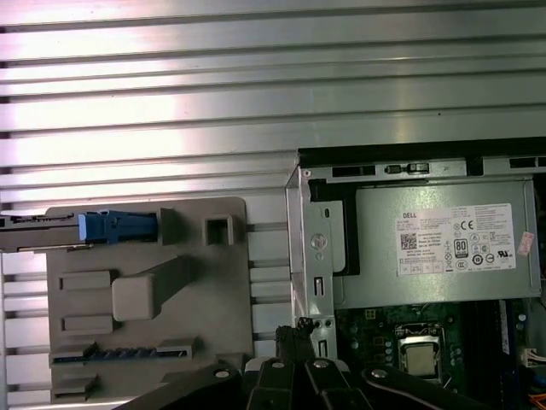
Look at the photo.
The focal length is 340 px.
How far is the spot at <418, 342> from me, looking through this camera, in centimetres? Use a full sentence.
In camera coordinates, the spot at <418, 342> has a depth of 35.0 cm.
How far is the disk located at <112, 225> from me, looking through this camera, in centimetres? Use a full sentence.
The disk located at <112, 225> appears at a camera distance of 24.1 cm.
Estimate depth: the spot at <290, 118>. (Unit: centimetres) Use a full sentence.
From the lens, the spot at <290, 118> is about 37.7 cm away.
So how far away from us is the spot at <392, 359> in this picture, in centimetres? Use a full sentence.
The distance from the camera to the spot at <392, 359> comes out to 34.9 cm.
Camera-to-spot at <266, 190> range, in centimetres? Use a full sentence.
From the viewpoint of this photo, the spot at <266, 190> is 37.4 cm away.
